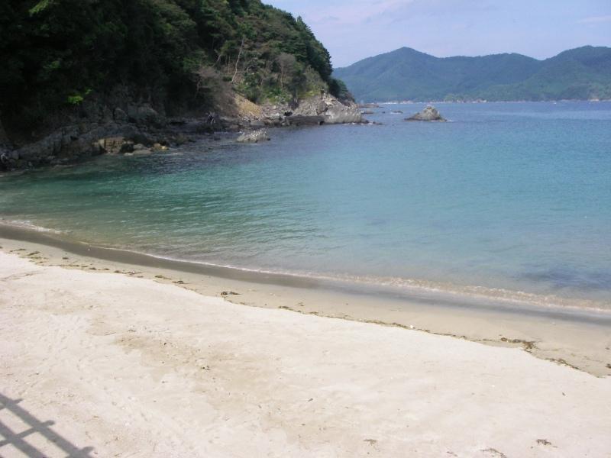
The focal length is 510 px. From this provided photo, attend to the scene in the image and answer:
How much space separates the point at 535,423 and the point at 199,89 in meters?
61.7

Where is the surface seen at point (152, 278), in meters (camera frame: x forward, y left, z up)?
(11.22, 3.37, -1.08)

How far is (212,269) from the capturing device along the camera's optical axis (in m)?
12.2

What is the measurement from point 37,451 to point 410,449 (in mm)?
3462

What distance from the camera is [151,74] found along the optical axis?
52.3 meters

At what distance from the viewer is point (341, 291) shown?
10547 mm

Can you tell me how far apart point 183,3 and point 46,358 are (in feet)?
228

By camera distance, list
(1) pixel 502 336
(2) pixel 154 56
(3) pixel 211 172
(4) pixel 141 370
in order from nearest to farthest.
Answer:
(4) pixel 141 370
(1) pixel 502 336
(3) pixel 211 172
(2) pixel 154 56

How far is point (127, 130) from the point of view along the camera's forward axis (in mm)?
41312

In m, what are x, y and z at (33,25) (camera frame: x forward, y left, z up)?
(32.38, 17.30, 12.93)

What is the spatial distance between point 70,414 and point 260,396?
2002 mm

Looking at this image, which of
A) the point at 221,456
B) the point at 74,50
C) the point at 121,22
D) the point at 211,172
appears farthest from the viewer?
the point at 121,22

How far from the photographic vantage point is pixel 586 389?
19.6 ft

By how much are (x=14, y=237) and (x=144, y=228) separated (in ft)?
12.1

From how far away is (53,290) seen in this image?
31.2ft

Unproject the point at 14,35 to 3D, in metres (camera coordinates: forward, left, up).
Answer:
(31.45, 17.99, 11.95)

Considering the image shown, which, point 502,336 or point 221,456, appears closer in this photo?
point 221,456

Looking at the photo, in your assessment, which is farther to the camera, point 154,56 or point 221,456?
point 154,56

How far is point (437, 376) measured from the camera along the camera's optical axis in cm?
621

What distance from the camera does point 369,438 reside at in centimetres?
499

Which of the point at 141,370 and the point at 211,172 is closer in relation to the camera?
the point at 141,370

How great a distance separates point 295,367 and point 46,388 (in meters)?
2.91

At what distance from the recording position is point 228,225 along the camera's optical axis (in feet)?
53.1
